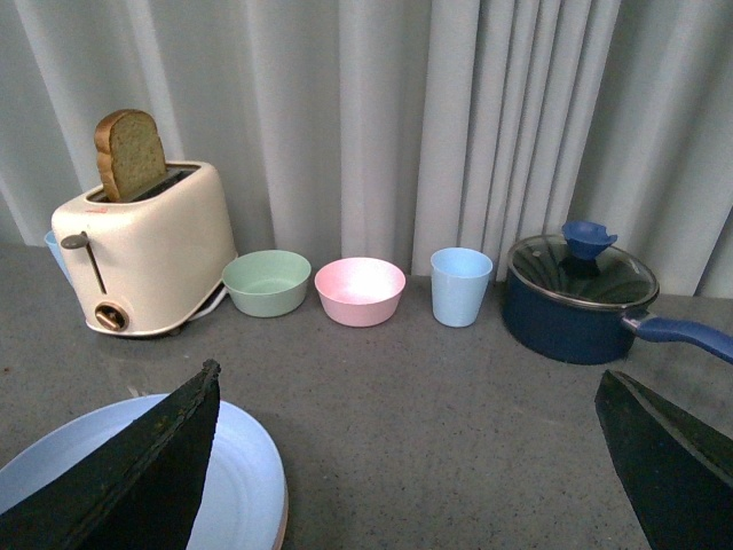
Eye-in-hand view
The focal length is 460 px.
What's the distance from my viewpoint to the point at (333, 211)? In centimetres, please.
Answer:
68.3 cm
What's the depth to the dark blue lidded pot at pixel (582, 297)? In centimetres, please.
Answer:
48.5 cm
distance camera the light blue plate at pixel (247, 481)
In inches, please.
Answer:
14.3 in
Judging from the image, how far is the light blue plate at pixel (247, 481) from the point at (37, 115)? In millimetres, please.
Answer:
638 mm
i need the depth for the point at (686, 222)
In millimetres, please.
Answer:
595 mm
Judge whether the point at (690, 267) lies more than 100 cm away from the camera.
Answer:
no
